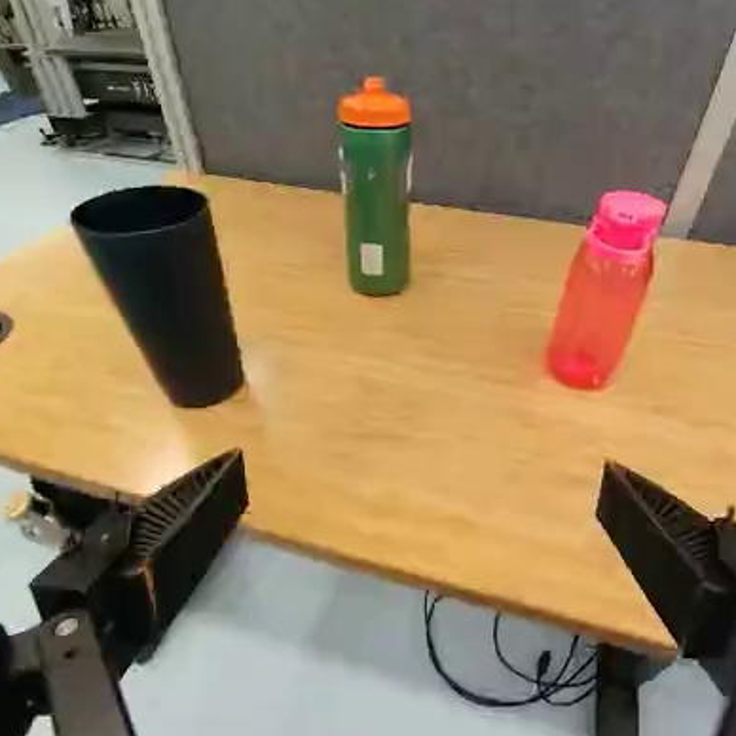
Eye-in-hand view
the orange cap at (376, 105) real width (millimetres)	67
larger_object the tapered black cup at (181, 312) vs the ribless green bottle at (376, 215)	ribless green bottle
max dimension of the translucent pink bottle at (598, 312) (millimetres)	178
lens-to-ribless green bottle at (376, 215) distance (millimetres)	478
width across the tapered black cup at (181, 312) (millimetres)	79
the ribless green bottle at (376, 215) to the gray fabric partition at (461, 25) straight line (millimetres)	362
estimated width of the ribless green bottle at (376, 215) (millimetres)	71
